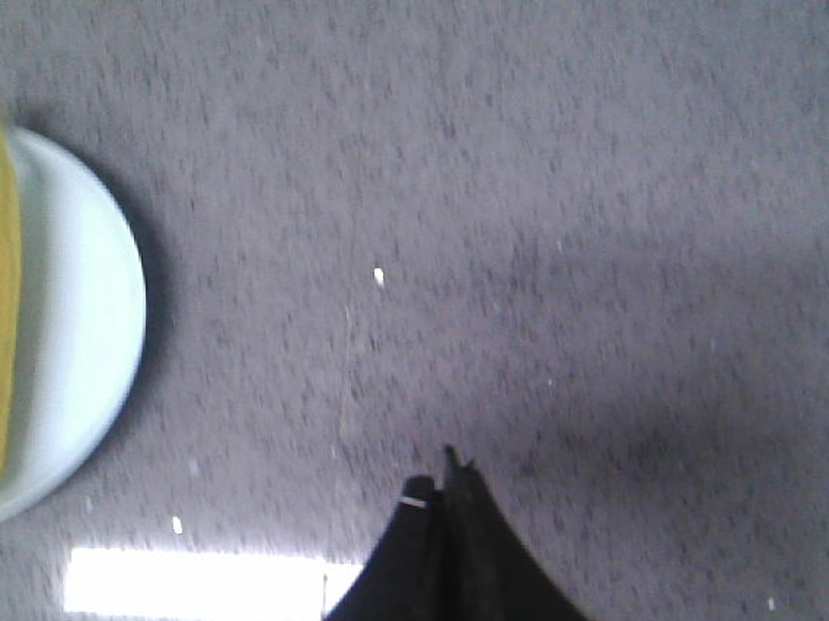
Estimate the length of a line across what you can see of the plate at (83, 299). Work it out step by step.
Actual size ~ 14.1 cm
Edge pixels: (51, 490), (83, 165)
Size in the image = sqrt((83 - 51)**2 + (490 - 165)**2) = 327 px
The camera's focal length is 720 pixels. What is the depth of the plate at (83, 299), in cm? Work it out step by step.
Depth = focal length * actual size / size in the image = 720 * 14.1 / 327 = 31.0 cm
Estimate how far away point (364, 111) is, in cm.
34.6
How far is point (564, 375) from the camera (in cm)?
32.1
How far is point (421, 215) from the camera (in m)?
0.34
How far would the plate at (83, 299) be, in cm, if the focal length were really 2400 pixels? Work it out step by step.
Depth = focal length * actual size / size in the image = 2400 * 14.1 / 327 = 103.5 cm
